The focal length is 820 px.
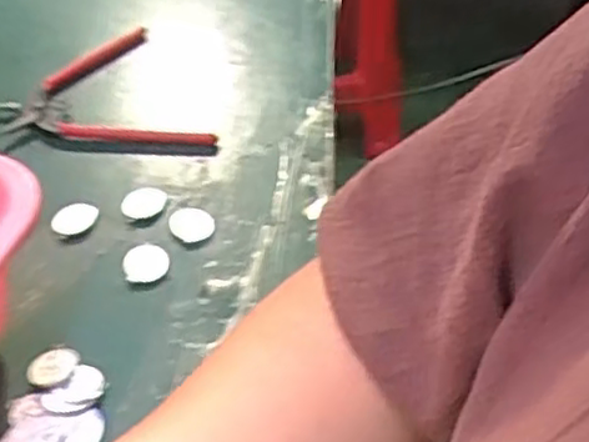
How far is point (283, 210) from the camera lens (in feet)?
1.56

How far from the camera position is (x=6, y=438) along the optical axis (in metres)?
0.36

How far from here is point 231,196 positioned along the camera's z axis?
1.578 ft

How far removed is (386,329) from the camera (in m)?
0.30

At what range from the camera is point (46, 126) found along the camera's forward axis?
51.3 cm

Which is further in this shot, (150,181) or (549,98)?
(150,181)

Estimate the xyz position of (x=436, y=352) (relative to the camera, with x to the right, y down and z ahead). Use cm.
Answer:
(4.7, 4.4, 27.4)

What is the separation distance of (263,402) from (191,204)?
0.20 meters

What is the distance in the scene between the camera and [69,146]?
19.83 inches

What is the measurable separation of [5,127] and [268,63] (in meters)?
0.19

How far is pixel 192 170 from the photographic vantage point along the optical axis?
0.50m

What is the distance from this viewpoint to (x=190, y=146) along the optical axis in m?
0.51

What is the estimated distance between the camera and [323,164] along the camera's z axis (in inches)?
19.93

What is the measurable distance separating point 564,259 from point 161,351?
0.23 meters

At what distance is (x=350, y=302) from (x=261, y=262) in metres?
0.14

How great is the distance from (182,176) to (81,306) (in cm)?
11.2

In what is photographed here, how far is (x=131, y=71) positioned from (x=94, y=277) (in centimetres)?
21.5

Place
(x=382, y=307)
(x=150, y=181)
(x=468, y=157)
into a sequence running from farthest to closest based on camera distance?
(x=150, y=181) → (x=382, y=307) → (x=468, y=157)

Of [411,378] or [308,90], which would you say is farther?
[308,90]

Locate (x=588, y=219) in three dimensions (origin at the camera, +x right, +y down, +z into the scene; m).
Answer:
(0.076, 0.000, 0.216)

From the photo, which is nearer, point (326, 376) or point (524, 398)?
point (524, 398)

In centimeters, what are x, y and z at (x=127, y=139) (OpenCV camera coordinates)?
(-10.4, -5.1, 50.8)

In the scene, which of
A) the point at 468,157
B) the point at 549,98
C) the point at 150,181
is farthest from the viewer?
the point at 150,181
